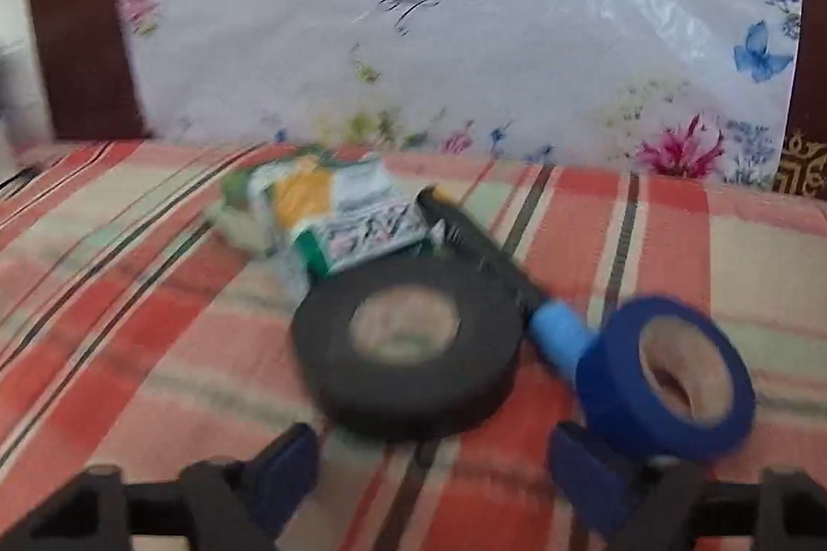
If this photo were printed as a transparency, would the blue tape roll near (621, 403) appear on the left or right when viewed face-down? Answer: left
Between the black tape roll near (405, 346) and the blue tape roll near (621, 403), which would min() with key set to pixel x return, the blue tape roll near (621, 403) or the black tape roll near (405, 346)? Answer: the black tape roll
